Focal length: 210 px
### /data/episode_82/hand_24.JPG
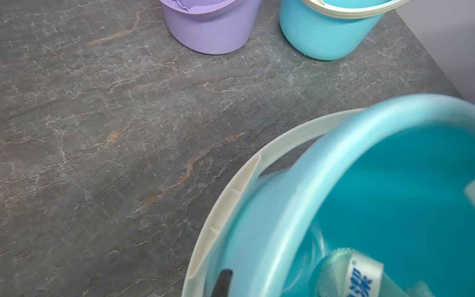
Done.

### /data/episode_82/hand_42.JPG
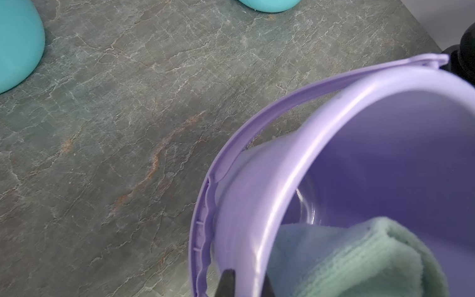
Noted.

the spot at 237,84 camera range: 34.6 cm
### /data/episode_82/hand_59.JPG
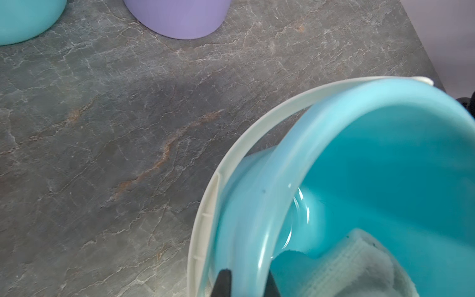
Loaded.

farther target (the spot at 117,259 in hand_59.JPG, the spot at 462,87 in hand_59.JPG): the spot at 462,87 in hand_59.JPG
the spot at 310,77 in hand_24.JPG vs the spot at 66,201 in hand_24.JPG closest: the spot at 66,201 in hand_24.JPG
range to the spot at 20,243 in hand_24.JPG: 22.8 cm
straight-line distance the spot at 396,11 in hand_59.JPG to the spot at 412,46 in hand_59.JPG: 8.6 cm
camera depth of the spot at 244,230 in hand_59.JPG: 7.5 cm
